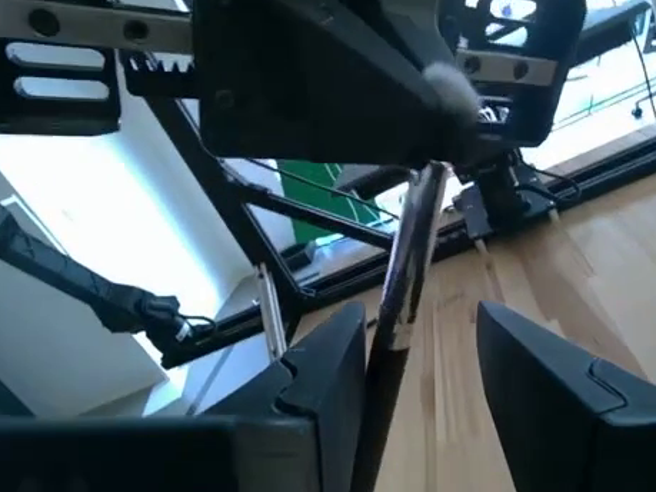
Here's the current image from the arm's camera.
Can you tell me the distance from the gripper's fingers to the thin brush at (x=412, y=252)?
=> 22 mm
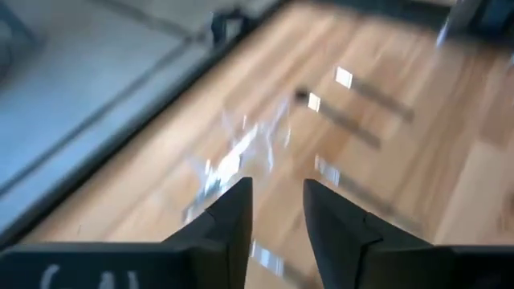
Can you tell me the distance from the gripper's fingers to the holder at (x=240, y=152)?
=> 260 mm
